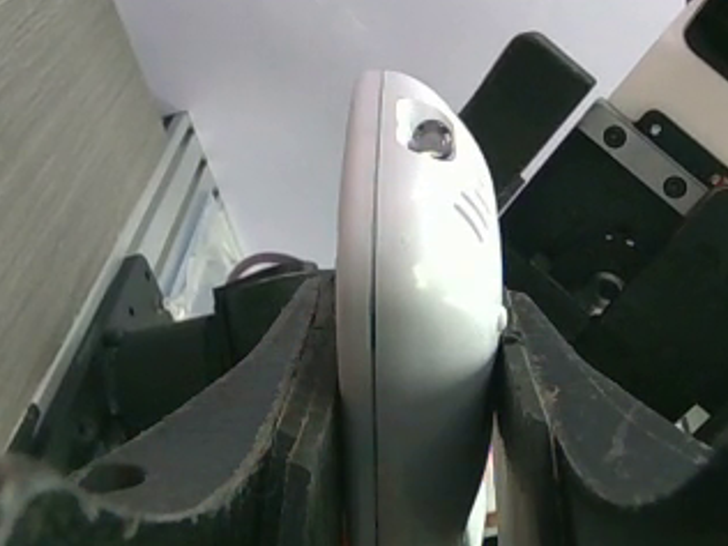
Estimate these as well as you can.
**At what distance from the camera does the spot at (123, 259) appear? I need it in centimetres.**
56.4

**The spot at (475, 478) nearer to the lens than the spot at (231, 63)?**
yes

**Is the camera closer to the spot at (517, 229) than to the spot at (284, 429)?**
no

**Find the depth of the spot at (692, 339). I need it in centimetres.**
22.2

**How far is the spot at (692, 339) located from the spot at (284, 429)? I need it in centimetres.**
15.9

